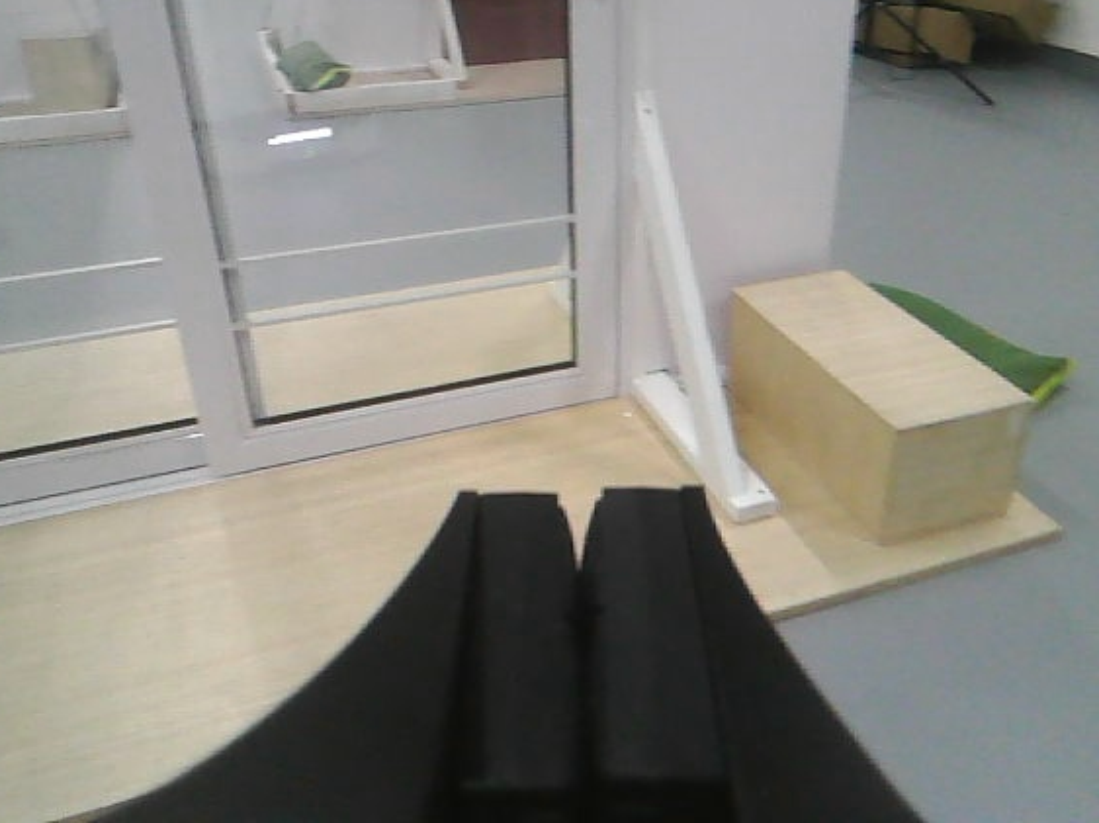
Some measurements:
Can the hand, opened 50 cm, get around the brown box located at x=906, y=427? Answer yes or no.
yes
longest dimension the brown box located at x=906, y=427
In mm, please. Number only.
527
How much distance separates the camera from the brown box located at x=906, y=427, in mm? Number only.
1338
